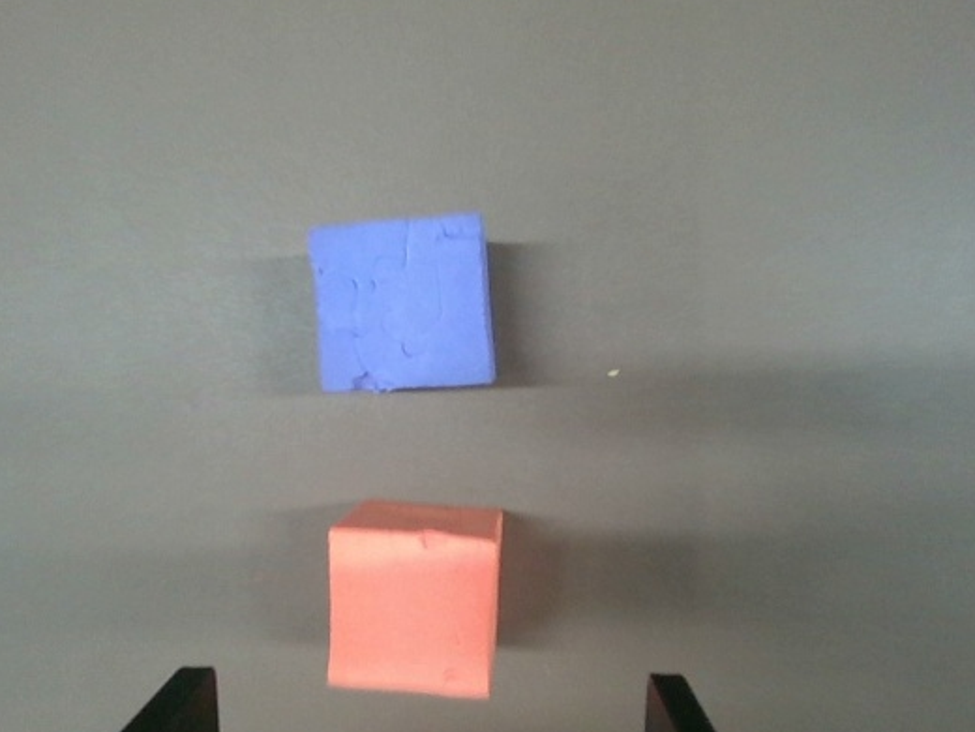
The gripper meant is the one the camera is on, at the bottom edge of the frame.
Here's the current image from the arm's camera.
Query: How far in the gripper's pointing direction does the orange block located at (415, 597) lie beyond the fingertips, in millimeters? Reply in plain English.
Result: Along where the gripper points, the separation between its tips and the orange block located at (415, 597) is 102 millimeters.
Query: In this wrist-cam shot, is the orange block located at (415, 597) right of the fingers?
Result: No.
